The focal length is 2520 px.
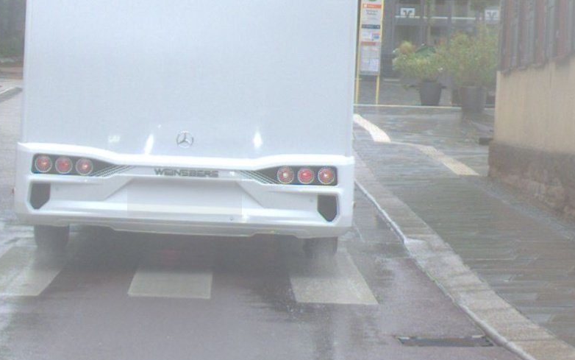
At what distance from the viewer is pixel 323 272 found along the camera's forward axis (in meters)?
17.2

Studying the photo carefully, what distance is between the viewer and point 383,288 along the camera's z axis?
53.1ft

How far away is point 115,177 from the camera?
53.3ft

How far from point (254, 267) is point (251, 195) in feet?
3.27

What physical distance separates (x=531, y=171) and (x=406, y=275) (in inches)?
507

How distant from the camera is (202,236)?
16.4m

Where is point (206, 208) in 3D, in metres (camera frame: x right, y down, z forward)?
(-0.52, 0.18, 16.20)

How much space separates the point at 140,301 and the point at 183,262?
1.17 m

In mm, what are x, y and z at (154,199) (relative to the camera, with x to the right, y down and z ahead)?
(-862, 130, 16329)

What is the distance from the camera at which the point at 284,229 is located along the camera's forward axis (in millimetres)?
16291

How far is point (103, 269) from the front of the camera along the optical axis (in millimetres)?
17114

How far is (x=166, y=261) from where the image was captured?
53.5 feet

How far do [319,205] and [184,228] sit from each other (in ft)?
2.91

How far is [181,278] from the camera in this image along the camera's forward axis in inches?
642

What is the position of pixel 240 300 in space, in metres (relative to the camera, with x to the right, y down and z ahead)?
(-0.31, 0.77, 16.18)

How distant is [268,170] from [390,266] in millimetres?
1003

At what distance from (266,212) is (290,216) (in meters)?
0.16

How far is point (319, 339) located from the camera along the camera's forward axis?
16413 mm
